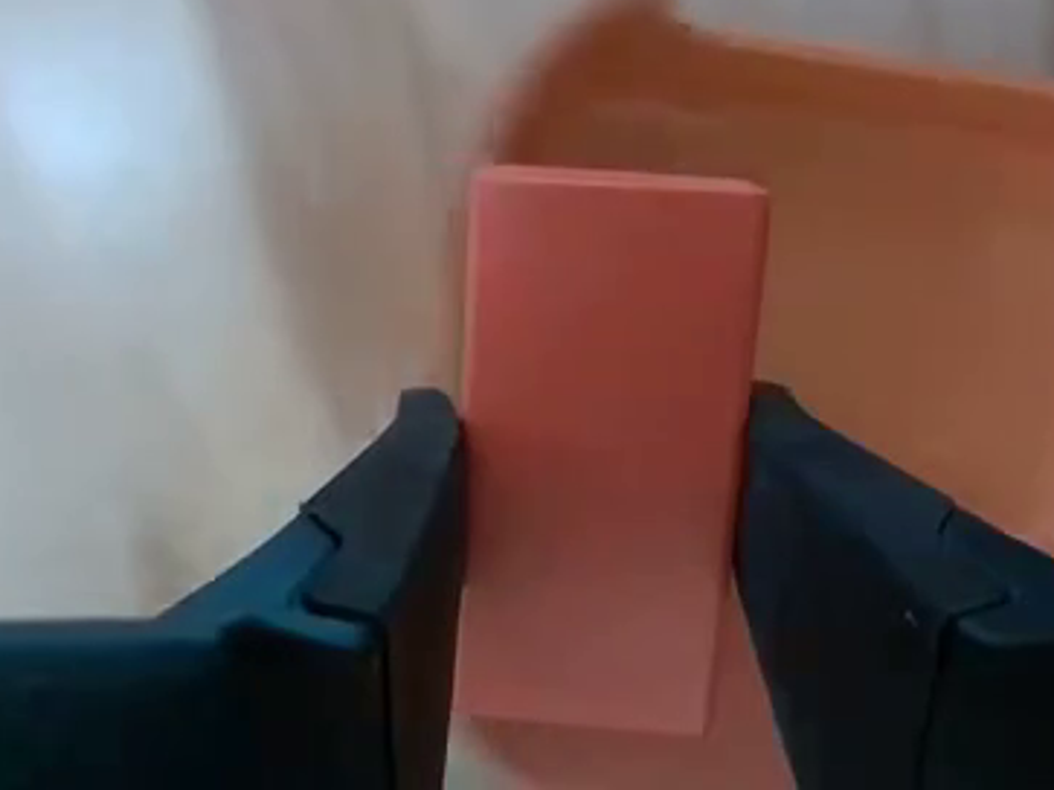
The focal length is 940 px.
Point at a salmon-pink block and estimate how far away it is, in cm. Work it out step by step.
Location: (602, 442)
Edges: (580, 726), (622, 173)
Span in the image = sqrt((622 - 580)^2 + (726 - 173)^2) = 555 px
Actual span: about 6.0 cm
Depth = focal length * actual span / span in the image = 940 * 6.0 / 555 = 10.2 cm
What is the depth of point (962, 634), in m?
0.06
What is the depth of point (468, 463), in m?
0.10
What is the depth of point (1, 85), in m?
0.20
